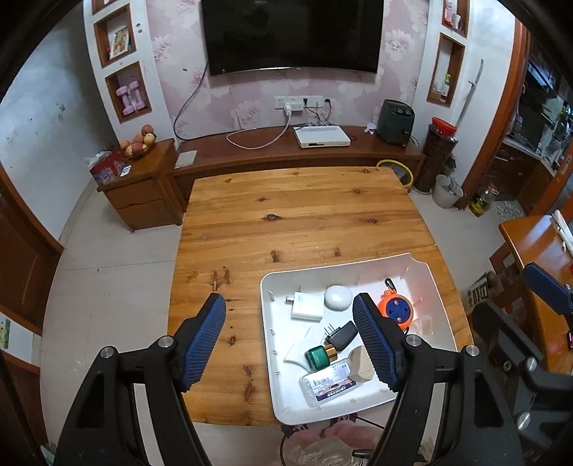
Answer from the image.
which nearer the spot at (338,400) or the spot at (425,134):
The spot at (338,400).
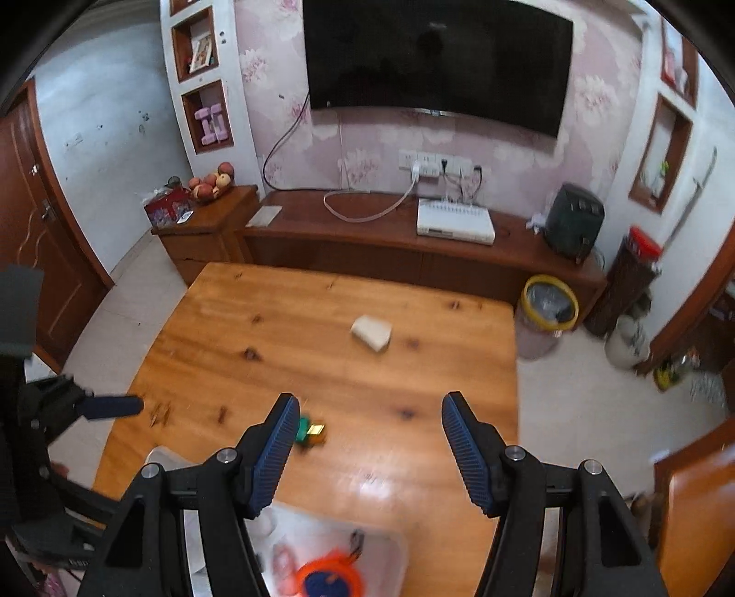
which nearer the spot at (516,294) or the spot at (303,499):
The spot at (303,499).
